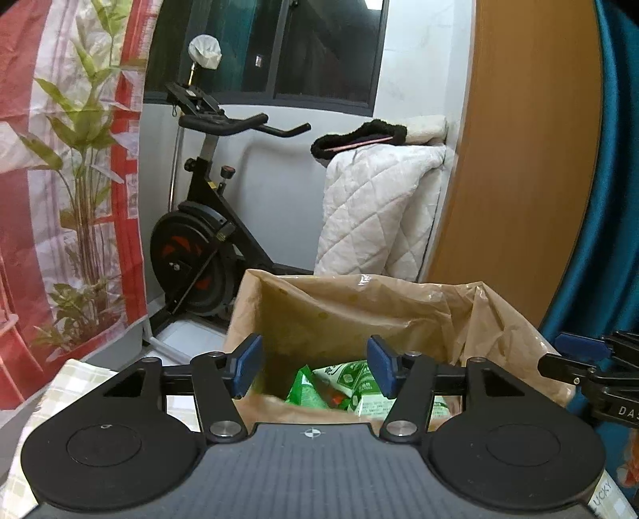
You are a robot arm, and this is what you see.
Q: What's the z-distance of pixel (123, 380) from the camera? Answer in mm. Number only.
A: 74
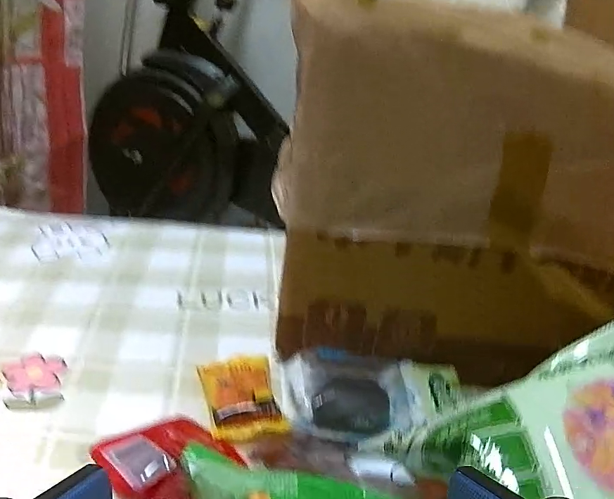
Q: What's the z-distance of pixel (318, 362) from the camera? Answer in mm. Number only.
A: 314
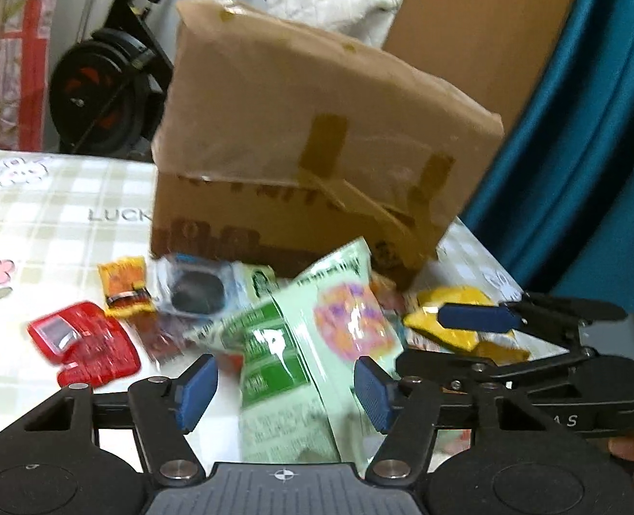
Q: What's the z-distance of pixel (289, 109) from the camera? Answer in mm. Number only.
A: 247
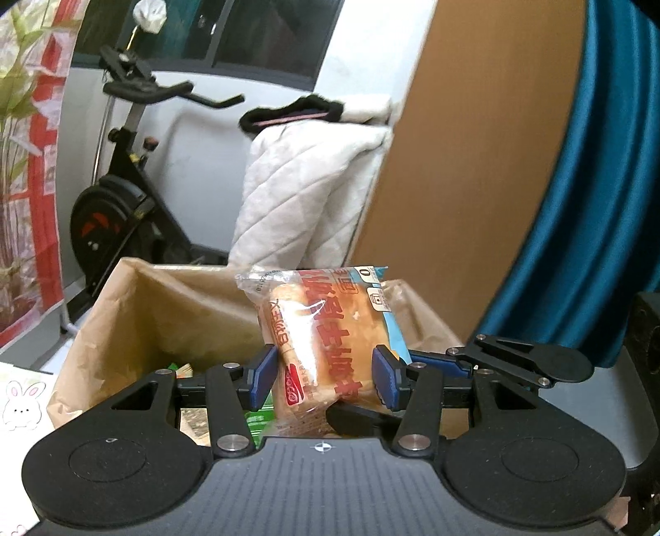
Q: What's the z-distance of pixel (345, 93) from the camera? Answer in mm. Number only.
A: 1024
